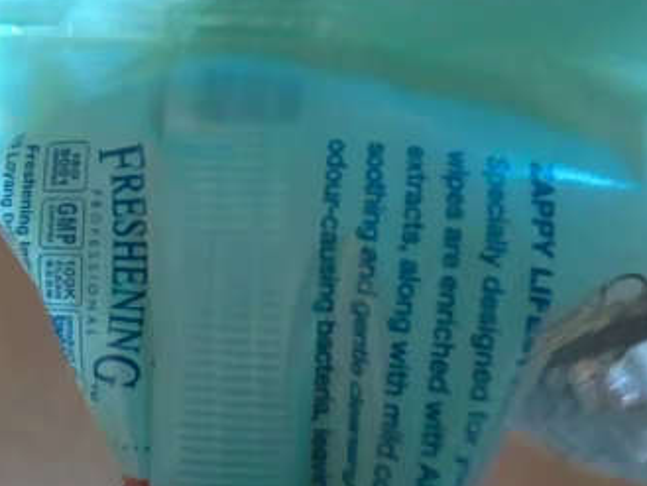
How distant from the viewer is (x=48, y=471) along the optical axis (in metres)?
0.33

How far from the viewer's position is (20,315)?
0.36 m

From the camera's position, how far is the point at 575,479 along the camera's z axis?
40.8 cm

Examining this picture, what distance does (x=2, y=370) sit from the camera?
344 mm
